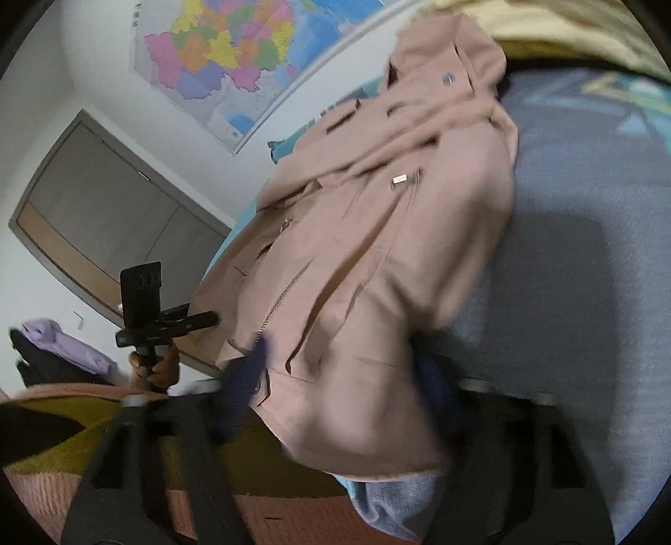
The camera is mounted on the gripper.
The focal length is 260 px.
viewer distance to point (227, 221): 155 cm
viewer distance to point (258, 320): 23 cm
viewer distance to point (321, 159): 32 cm
